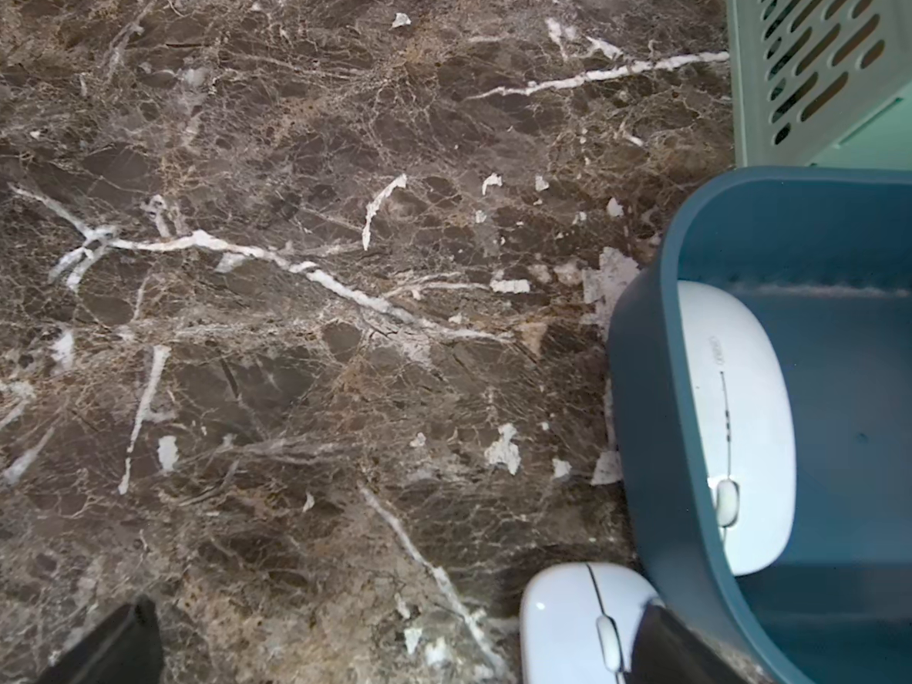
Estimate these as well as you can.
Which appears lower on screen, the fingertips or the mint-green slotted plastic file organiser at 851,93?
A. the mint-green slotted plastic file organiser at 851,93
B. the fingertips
B.
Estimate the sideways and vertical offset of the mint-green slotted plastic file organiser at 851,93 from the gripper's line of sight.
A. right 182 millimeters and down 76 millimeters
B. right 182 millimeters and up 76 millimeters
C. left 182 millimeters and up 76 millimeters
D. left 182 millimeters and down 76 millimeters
B.
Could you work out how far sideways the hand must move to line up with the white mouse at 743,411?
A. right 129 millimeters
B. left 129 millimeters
A.
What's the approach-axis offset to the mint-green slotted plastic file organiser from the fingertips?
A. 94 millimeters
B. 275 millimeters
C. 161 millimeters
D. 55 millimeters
C.
